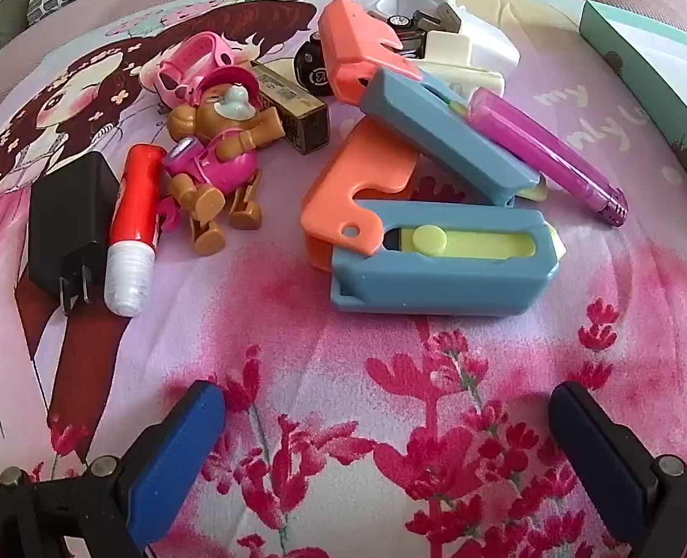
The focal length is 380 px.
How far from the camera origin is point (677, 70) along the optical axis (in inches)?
7.42

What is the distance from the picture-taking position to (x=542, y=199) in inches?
5.23

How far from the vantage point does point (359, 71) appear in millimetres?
118

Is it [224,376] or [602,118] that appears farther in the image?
[602,118]

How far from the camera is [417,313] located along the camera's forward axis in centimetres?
11.4

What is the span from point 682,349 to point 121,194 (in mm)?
218

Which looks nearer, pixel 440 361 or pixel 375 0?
pixel 440 361

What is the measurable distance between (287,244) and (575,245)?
0.105 meters

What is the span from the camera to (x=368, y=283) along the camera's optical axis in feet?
0.343

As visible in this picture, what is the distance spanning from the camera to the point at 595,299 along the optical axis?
0.362 ft

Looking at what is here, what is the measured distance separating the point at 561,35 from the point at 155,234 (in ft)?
0.978

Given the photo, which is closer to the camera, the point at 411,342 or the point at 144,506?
the point at 144,506

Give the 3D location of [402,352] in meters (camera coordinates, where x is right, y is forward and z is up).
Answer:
(0.017, 0.109, -0.021)

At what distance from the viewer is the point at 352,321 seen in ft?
0.377

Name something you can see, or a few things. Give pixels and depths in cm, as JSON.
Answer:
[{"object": "black charger", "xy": [69, 227], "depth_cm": 11.9}, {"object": "magenta tube", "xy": [548, 153], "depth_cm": 11.5}, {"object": "red-and-white stick", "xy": [134, 227], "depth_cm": 12.4}, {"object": "brown toy dog", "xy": [217, 158], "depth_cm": 12.7}, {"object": "cloth", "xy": [386, 408], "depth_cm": 10.0}]

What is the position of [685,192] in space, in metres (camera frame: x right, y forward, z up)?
(0.169, 0.131, 0.044)

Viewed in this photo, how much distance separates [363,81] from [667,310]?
0.140 metres

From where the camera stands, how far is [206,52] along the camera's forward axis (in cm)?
18.9
